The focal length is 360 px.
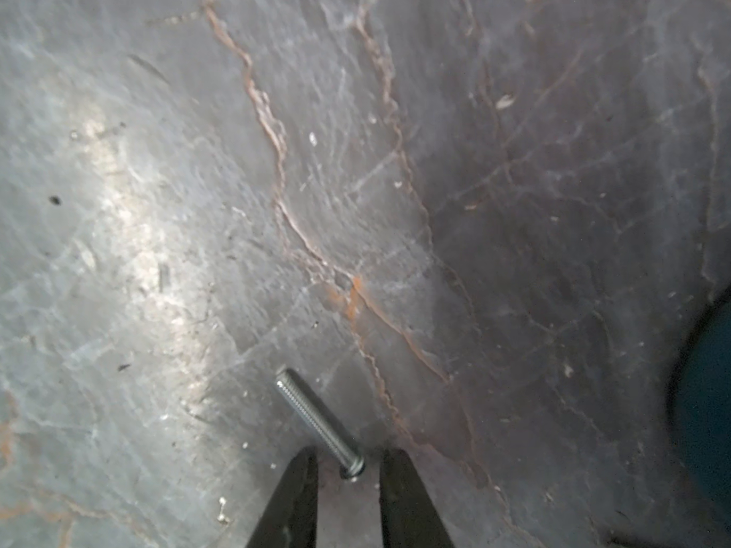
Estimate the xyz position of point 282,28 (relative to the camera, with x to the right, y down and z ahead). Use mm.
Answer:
(-18, -48, 76)

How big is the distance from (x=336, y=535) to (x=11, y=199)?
116mm

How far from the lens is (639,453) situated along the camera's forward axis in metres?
0.118

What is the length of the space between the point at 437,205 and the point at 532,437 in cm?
7.3

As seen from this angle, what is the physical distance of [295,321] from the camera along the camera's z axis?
0.296 ft

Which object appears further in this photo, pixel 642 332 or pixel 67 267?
pixel 642 332

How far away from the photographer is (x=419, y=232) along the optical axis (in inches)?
3.56

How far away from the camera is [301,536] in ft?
0.240

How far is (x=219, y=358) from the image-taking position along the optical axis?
0.089m

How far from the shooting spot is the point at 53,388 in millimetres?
83

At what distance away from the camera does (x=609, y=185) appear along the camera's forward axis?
9.6 cm

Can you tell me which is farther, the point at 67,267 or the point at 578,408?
the point at 578,408

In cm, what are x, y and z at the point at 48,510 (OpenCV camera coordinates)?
(-8.4, 5.8, 9.0)

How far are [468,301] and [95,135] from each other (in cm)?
9.4

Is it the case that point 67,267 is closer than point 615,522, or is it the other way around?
point 67,267

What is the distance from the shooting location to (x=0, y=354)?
0.080m

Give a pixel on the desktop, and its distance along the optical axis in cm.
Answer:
(66, 218), 7.6 cm

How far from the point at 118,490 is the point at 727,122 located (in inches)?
7.27
